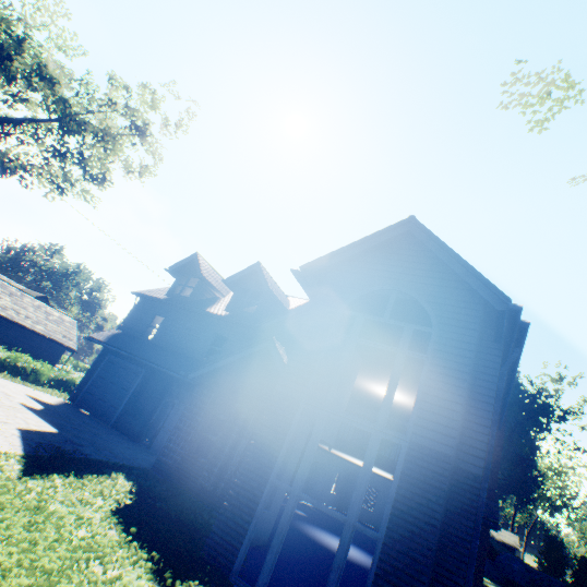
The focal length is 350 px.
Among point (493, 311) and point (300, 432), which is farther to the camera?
point (300, 432)

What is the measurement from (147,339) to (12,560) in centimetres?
1541

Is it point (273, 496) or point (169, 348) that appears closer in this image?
point (273, 496)

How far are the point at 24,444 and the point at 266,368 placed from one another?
7233 millimetres

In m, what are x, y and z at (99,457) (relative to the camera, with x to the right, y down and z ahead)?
(-5.96, 5.08, 11.51)

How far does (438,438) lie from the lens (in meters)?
6.78

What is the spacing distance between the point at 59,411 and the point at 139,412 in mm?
3304

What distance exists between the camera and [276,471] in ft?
25.2

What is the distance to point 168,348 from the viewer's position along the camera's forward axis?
19.5 meters

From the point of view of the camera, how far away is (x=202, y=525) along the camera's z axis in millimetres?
8988

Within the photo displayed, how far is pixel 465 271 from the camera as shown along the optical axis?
777 cm

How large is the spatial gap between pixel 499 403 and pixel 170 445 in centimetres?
1106

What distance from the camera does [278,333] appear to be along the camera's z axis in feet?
56.5

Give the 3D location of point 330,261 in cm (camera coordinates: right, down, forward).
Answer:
(104, -89, 951)

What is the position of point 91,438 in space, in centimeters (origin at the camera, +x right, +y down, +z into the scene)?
(-742, 532, 1369)

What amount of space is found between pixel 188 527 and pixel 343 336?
18.8 feet

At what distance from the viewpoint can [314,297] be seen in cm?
1057

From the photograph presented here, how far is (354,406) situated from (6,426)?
18.5 metres

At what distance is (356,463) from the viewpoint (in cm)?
1841

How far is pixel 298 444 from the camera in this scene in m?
11.1

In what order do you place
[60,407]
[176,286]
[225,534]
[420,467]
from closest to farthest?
[420,467] < [225,534] < [60,407] < [176,286]

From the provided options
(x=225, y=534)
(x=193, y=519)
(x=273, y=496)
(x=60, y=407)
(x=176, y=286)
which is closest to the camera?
(x=225, y=534)
